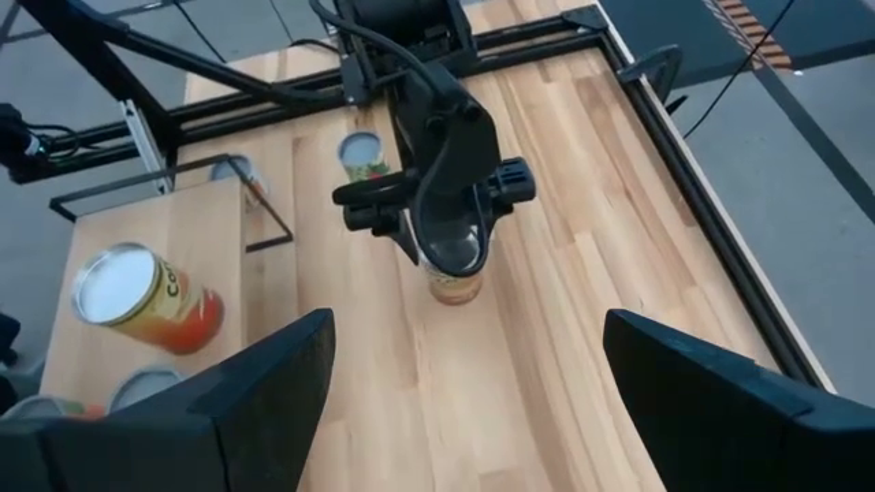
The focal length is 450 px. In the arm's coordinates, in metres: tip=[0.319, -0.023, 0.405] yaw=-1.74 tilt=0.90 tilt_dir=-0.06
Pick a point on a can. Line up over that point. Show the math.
Can: pixel (138, 298)
Spot straight below the gripper: (494, 466)
Error right in the image: about -0.253 m
Error up in the image: about 0.094 m
Image right, in the arm's axes = (cos(yaw), sin(yaw)) = (cos(-1.74), sin(-1.74)) = (-0.168, -0.986)
Image up, in the arm's axes = (-sin(yaw), cos(yaw)) = (0.986, -0.168)
Move = error right * image right + error up * image up = -0.253 * (-0.168, -0.986) + 0.094 * (0.986, -0.168) = (0.135, 0.234) m
New position = tip + move = (0.319, -0.023) + (0.135, 0.234) = (0.454, 0.211) m
Length of the move = sqrt(0.135^2 + 0.234^2) = 0.270 m
Lined up before moving (within 0.02 m)? 0.270 >= 0.02, so no
